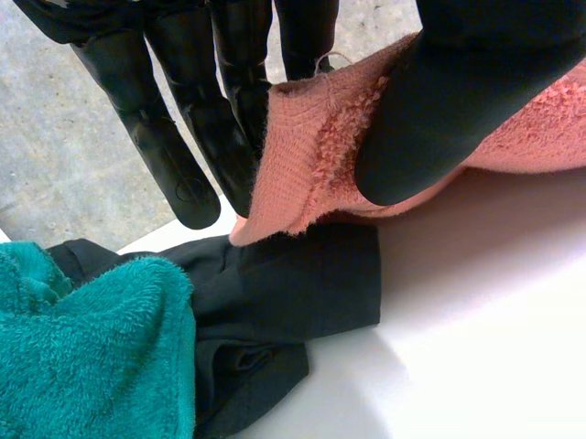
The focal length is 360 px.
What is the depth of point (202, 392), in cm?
16.5
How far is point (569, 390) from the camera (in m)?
0.132
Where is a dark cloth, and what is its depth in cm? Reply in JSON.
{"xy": [299, 293], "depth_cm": 19.4}
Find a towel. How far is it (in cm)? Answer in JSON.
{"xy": [98, 357], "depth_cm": 14.4}
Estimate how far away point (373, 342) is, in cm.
18.1
